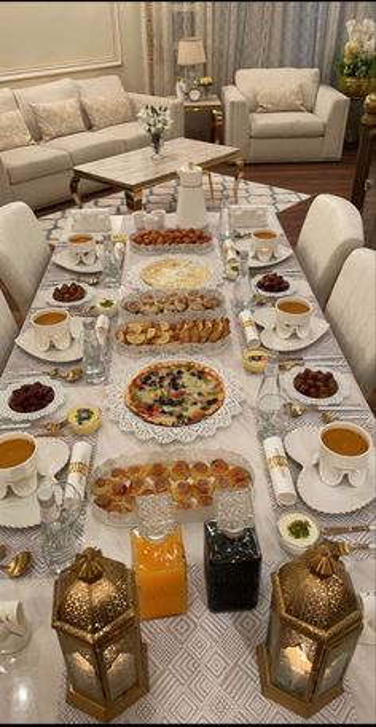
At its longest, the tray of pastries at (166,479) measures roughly 0.37m.
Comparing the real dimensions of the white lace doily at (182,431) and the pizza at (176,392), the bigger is the white lace doily.
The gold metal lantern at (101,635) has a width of 0.14m.
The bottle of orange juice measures 0.10m across.
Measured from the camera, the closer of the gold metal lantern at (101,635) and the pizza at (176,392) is the gold metal lantern.
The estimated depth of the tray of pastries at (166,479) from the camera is 1.94m.
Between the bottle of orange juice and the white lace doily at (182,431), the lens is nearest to the bottle of orange juice.
